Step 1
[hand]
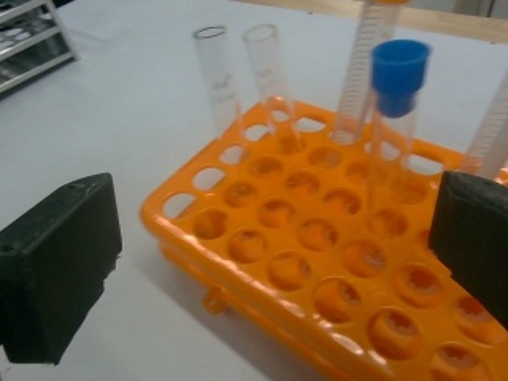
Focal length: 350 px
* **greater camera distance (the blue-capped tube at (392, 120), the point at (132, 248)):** The point at (132, 248).
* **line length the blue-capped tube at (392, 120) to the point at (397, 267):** 0.06 meters.
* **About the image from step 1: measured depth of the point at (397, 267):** 0.14 meters.
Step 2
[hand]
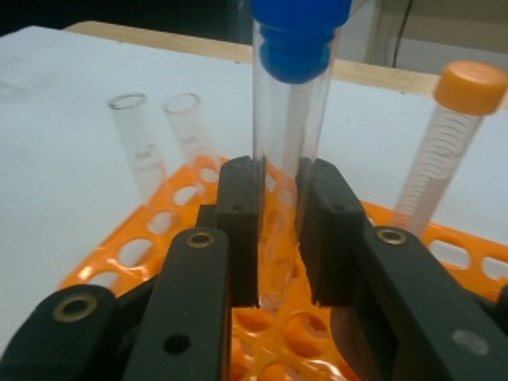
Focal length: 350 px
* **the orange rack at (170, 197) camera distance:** 0.18 meters.
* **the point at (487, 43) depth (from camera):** 1.28 meters.
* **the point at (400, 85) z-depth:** 0.42 meters.
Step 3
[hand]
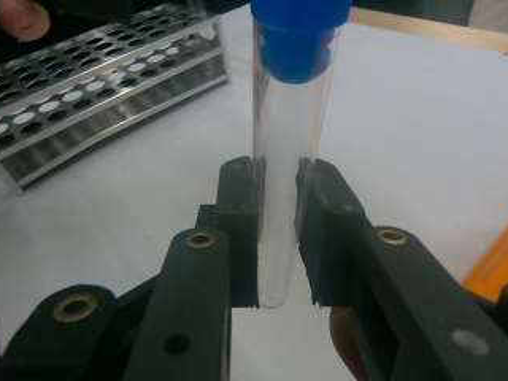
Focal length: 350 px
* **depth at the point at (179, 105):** 0.37 meters.
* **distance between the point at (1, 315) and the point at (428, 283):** 0.25 meters.
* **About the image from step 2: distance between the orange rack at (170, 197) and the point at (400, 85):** 0.35 meters.
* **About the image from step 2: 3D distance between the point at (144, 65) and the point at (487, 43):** 1.37 meters.
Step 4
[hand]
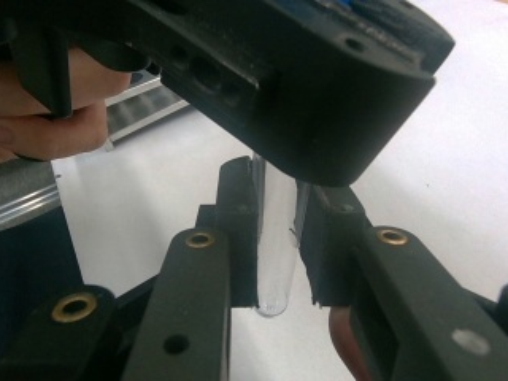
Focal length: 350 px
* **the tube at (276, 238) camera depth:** 0.09 meters.
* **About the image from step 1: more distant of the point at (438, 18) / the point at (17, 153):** The point at (438, 18).
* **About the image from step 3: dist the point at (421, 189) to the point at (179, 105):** 0.25 meters.
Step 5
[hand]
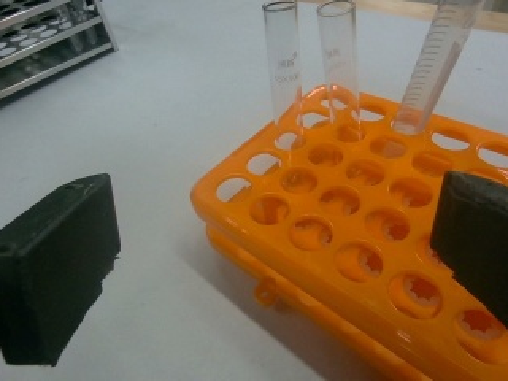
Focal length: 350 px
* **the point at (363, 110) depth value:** 0.21 meters.
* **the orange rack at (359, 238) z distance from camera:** 0.14 meters.
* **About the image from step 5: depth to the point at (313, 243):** 0.14 meters.
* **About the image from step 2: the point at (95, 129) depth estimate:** 0.34 meters.
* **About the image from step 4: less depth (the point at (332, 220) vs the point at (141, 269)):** The point at (332, 220).
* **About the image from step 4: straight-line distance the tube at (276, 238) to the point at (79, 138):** 0.09 meters.
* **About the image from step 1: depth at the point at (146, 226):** 0.18 meters.
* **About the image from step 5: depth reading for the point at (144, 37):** 0.44 meters.
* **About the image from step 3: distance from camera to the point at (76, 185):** 0.30 meters.
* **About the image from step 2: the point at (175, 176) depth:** 0.21 meters.
